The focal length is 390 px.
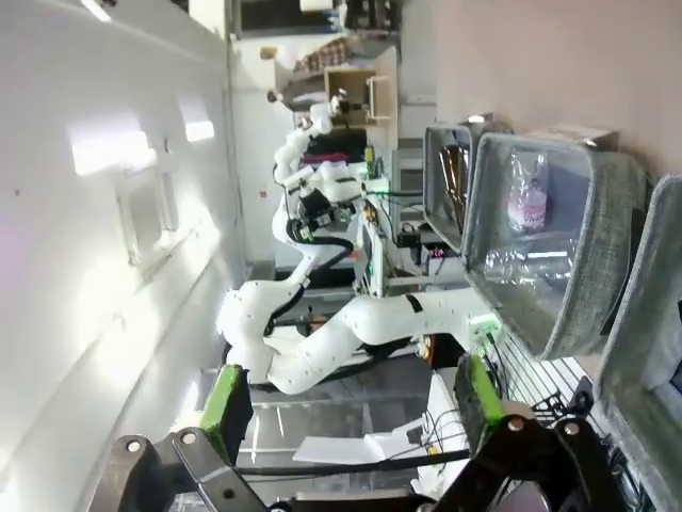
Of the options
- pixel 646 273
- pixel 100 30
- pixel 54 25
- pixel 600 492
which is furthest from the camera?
pixel 100 30

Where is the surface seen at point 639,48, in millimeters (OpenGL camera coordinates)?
(302, 217, -260)

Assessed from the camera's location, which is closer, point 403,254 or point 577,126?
point 577,126

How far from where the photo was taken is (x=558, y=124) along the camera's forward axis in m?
0.441

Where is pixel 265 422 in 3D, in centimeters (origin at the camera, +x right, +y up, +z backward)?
(-75.8, -159.4, -360.4)

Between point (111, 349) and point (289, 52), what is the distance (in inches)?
173.01

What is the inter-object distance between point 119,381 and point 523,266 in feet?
7.801

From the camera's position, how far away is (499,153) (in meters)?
0.533

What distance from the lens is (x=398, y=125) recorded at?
2.013 meters

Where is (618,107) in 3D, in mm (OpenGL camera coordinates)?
(301, 170, -319)

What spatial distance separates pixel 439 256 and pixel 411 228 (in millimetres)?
237

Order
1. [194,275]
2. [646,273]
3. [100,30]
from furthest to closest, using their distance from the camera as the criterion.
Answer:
1. [194,275]
2. [100,30]
3. [646,273]

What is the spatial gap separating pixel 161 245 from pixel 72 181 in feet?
3.641

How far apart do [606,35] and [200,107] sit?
435.1 centimetres

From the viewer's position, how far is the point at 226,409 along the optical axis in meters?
0.117

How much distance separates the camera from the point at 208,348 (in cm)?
361.1

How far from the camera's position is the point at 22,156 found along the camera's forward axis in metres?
1.395

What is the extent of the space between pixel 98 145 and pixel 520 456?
2.694 meters

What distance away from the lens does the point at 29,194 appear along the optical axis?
57.20 inches

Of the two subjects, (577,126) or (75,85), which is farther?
(75,85)

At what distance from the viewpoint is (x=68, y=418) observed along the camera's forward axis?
5.033ft

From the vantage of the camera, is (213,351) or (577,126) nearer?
(577,126)

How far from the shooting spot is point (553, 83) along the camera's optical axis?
0.435 m
